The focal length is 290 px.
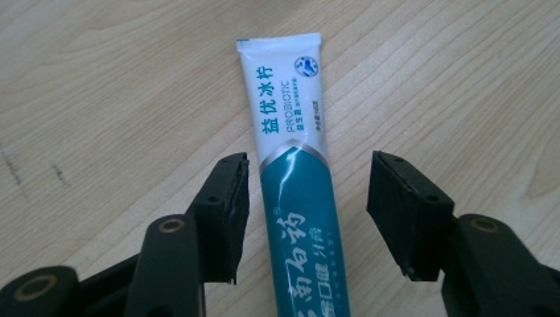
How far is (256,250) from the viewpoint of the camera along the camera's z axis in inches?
5.70

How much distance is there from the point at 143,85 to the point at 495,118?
0.640 ft

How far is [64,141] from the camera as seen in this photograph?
6.31 inches

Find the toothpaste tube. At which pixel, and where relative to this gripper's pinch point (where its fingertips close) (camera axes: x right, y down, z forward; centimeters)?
(291, 152), offset (-0.5, -0.9, 2.1)

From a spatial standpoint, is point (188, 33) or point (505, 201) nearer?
point (505, 201)

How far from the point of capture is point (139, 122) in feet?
0.53

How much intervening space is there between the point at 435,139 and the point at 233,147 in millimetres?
107

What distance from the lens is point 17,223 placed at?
153mm

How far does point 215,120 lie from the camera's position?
158 mm

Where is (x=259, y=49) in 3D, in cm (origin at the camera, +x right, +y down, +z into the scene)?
(-1.0, -5.8, 15.3)

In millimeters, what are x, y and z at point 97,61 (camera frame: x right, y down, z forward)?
(-108, -57, 168)

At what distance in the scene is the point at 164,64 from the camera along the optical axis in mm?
166

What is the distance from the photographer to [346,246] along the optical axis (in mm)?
143

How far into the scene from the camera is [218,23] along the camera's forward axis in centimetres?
16.9

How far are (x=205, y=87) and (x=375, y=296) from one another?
5.55 inches

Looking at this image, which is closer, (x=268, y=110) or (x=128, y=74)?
(x=268, y=110)

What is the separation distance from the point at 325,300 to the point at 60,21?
0.22 m
